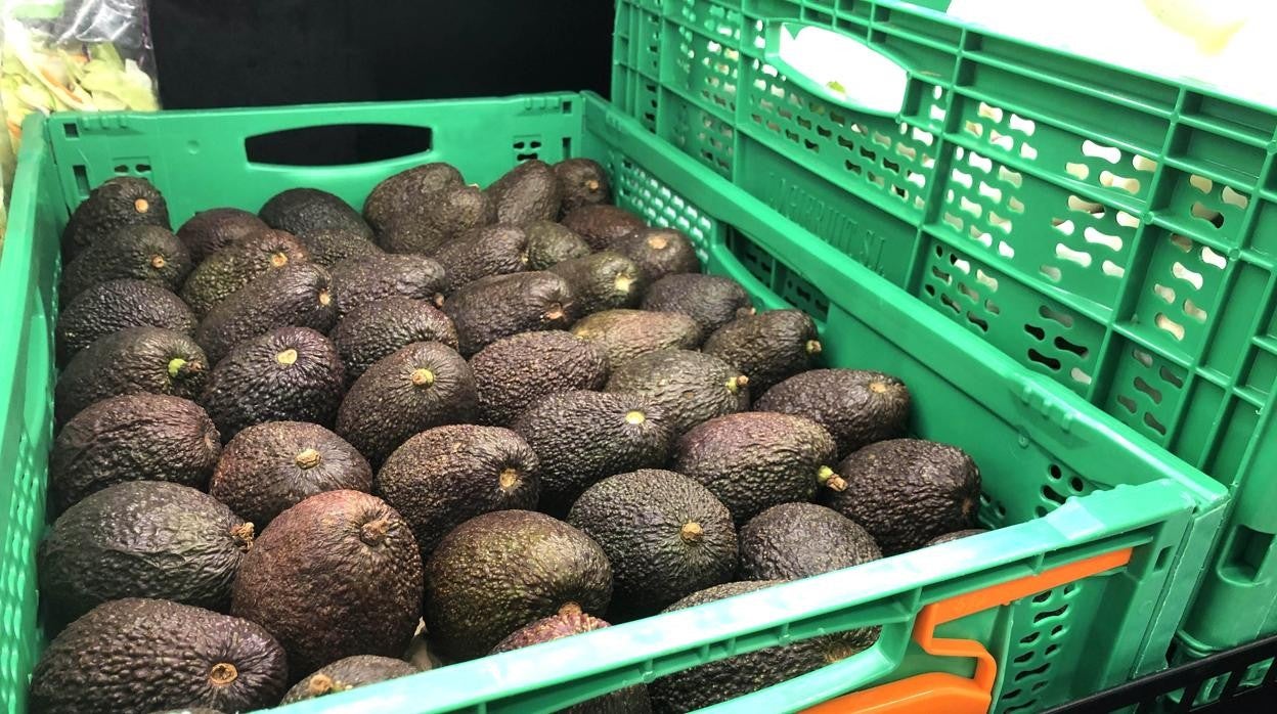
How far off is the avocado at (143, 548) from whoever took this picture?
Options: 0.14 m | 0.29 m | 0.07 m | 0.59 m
0.59 m
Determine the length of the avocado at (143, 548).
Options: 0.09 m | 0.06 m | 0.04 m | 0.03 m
0.09 m
